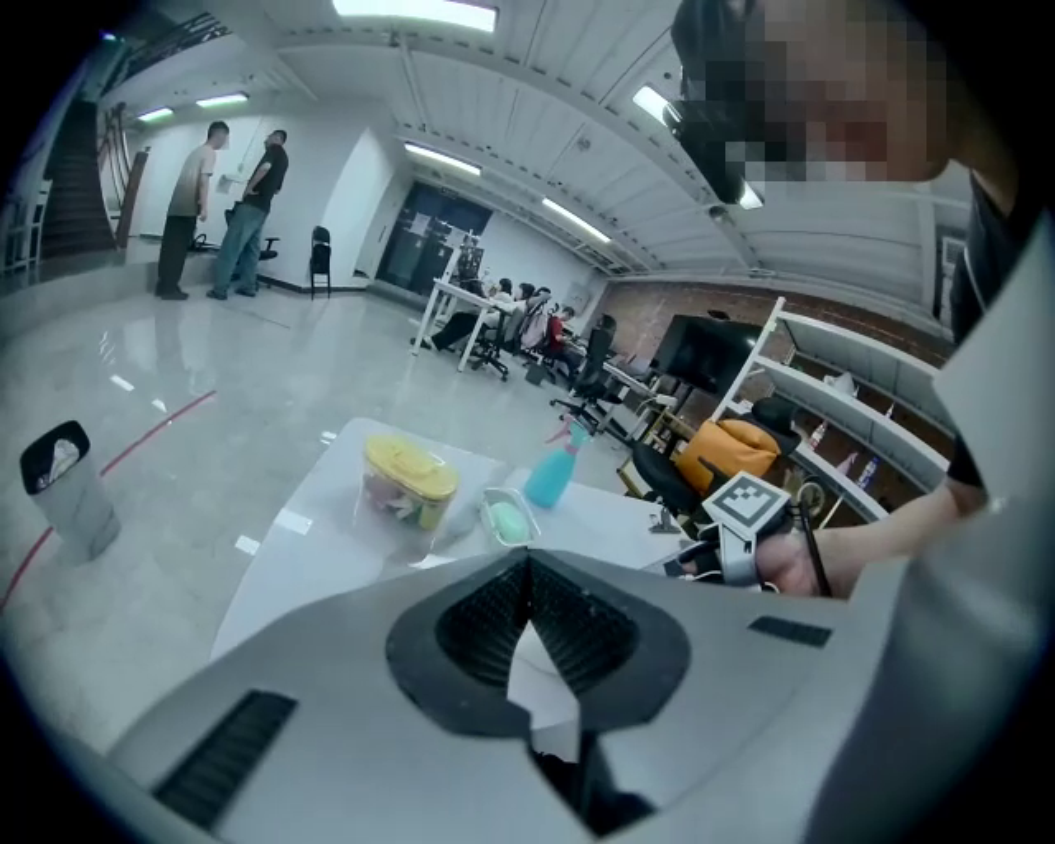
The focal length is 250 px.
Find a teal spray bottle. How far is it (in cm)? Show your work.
Pixel: (551, 475)
Edge pixels: (537, 503), (578, 424)
Span in the image = sqrt((578 - 537)**2 + (503 - 424)**2) = 89 px
Real span ~ 18.7 cm
Distance from the camera = focal length * real span / span in the image = 250 * 18.7 / 89 = 52.5 cm
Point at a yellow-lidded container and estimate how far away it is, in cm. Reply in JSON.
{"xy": [407, 482], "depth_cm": 29.5}
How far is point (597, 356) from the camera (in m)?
2.459
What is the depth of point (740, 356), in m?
1.626
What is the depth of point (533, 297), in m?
2.598
